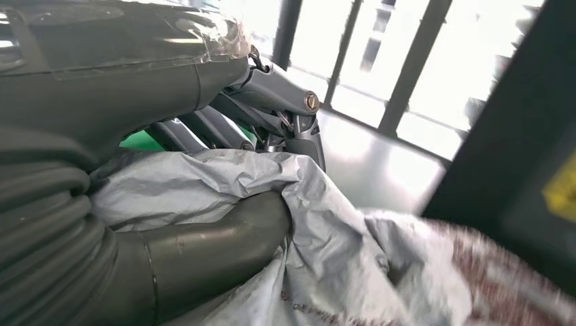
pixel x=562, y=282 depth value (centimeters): 19.8
